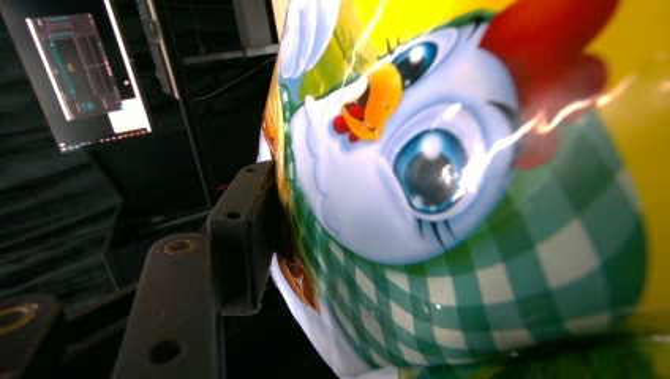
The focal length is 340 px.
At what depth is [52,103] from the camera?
1466mm

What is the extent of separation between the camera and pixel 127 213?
2039 millimetres

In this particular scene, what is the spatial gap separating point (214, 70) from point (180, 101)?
0.846 m

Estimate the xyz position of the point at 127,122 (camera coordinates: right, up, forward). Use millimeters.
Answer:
(-952, 310, 1562)

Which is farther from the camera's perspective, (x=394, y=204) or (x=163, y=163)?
(x=163, y=163)

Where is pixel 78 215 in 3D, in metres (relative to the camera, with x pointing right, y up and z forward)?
(-1.620, -0.162, 2.148)

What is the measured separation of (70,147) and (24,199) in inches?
32.97

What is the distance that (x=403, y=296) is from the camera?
2.58 inches

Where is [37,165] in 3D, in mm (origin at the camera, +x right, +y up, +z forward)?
(-1730, 145, 1976)

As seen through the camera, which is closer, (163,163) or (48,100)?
(48,100)

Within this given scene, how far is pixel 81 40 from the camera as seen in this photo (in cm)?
144.1

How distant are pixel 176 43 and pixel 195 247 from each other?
1.202m

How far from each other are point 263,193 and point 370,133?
0.140ft

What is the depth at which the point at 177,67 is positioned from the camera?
1.087m

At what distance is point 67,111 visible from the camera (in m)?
1.485

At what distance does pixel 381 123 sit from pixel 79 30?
1866mm

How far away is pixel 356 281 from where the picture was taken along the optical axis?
0.248ft

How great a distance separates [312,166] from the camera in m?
0.081

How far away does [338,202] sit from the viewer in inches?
2.94

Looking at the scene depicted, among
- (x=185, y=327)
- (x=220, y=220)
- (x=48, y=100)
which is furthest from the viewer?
(x=48, y=100)

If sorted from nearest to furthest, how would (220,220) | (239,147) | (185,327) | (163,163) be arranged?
(185,327)
(220,220)
(163,163)
(239,147)

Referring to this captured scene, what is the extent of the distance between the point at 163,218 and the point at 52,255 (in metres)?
0.748

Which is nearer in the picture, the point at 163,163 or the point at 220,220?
the point at 220,220
